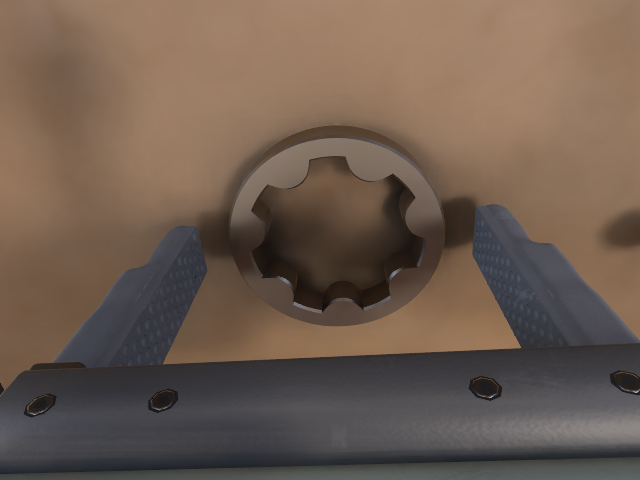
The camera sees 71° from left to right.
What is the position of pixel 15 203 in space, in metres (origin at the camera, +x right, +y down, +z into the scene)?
(-0.119, -0.014, 0.174)

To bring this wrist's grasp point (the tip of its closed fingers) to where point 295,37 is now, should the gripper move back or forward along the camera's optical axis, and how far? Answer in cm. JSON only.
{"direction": "back", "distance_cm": 2.1}

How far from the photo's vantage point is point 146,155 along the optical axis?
163 millimetres

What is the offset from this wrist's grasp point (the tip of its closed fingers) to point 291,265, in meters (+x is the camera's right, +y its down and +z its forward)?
(-0.017, 0.010, 0.017)

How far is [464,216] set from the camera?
6.69 inches

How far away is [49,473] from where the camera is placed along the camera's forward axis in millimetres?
63

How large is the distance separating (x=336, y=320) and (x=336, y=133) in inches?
2.92

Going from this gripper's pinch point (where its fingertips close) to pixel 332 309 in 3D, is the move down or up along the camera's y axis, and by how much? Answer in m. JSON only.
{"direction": "down", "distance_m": 0.027}

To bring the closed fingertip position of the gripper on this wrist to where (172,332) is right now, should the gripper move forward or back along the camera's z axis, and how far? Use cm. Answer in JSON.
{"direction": "back", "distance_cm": 2.8}

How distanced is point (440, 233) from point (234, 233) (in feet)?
0.241

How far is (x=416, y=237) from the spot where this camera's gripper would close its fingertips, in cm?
3.3

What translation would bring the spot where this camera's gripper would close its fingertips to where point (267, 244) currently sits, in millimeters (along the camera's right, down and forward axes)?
(-26, 2, 15)

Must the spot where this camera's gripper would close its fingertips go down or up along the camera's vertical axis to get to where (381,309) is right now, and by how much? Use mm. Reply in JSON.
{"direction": "down", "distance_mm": 27}

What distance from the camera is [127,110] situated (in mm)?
155

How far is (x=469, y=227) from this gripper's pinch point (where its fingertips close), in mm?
53

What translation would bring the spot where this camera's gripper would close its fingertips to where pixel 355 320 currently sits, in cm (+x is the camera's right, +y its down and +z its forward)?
(0.9, 3.2, 1.4)

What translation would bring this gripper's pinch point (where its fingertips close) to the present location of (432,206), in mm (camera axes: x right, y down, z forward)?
(33, -11, -11)

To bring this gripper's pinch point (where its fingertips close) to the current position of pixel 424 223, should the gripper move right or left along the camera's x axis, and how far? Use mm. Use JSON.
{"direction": "right", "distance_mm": 31}

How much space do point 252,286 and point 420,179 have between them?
0.074m

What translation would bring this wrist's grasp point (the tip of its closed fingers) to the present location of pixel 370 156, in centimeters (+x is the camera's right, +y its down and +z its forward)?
(1.1, -2.7, -1.8)
